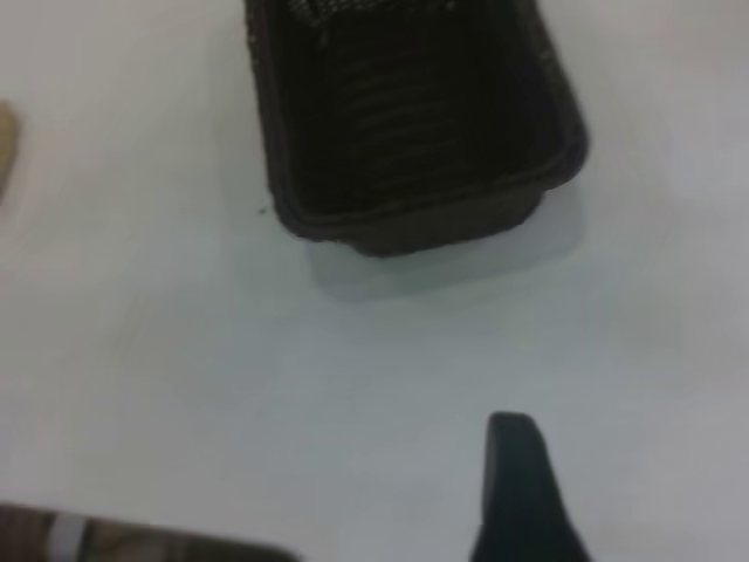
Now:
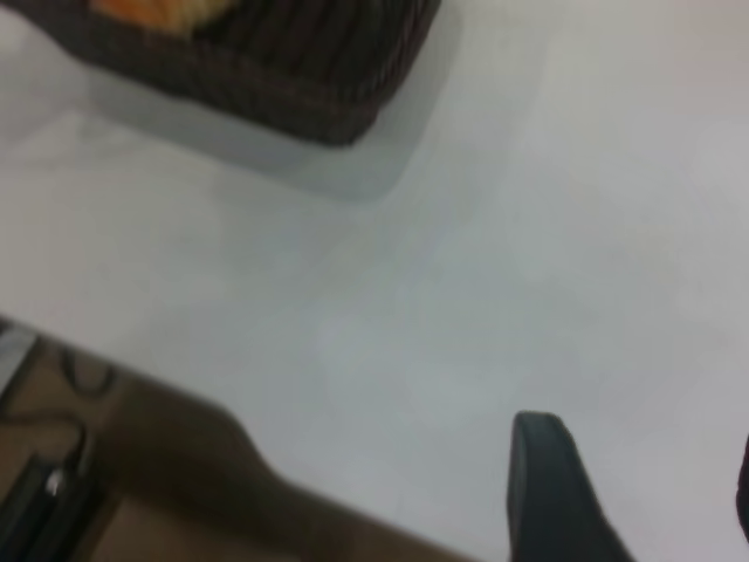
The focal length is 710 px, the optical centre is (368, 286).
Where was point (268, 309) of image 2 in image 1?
[298, 443]
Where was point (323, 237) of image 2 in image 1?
[332, 356]
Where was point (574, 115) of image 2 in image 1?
hidden
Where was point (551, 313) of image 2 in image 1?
[570, 375]
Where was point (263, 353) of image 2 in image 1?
[304, 488]
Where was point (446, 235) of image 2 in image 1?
[449, 324]
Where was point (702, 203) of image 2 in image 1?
[688, 226]
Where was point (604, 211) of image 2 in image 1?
[594, 259]
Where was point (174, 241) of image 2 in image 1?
[195, 398]
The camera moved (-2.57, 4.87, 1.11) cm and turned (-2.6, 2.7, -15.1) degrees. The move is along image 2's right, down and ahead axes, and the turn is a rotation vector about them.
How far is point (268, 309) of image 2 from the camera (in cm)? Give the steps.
In image 1: (298, 443)
Lens distortion: small
Corrected for the turn = (298, 443) rotated by (2.6, -2.7, 15.1) degrees = (231, 383)
Disparity in y = 383 - 309 = 74 px
Pixels from centre = 383 - 286 = 97 px
Depth = (focal length · move down - pixels from centre · move ahead) / disparity = (710 · 4.87 - 97 · 1.11) / 74 = (3457.7 - 107.67) / 74 = 3350.03 / 74 = 45.3 cm
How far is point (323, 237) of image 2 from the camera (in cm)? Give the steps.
In image 1: (332, 356)
Lens distortion: small
Corrected for the turn = (332, 356) rotated by (2.6, -2.7, 15.1) degrees = (286, 308)
Disparity in y = 308 - 237 = 71 px
Pixels from centre = 308 - 286 = 22 px
Depth = (focal length · move down - pixels from centre · move ahead) / disparity = (710 · 4.87 - 22 · 1.11) / 71 = (3457.7 - 24.42) / 71 = 3433.28 / 71 = 48.4 cm
